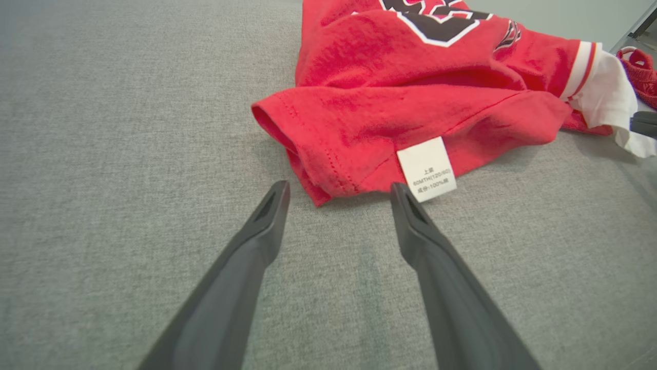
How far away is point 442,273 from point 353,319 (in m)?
0.065

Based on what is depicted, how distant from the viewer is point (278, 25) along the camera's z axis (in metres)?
0.263

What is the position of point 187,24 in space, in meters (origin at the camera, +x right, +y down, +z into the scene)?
(-0.136, -0.148, 0.237)

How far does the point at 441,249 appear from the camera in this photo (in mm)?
72

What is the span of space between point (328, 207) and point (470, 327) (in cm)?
9.3

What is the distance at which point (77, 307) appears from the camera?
0.097 m

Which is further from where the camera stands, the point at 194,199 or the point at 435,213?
the point at 435,213

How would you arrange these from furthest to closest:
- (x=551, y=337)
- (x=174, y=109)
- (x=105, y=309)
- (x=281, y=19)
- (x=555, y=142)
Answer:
1. (x=281, y=19)
2. (x=555, y=142)
3. (x=174, y=109)
4. (x=551, y=337)
5. (x=105, y=309)

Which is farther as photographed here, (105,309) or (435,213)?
(435,213)

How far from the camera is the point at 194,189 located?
0.133 metres

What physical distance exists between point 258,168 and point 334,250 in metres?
0.064

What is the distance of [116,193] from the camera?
124mm

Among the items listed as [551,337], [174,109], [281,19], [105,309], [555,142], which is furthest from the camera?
[281,19]

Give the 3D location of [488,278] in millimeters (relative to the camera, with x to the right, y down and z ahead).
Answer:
(89, 56, 136)

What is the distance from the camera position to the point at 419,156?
140mm

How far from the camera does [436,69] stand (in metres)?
0.142

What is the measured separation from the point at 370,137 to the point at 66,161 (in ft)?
0.541

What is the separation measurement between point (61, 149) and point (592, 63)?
38.3 cm

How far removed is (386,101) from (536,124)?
0.351ft

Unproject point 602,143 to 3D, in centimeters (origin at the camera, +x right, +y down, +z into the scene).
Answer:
(26.6, -3.2, 22.8)

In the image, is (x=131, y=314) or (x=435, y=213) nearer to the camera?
(x=131, y=314)

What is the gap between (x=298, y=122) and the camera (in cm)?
12.5

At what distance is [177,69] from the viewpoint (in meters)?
0.188
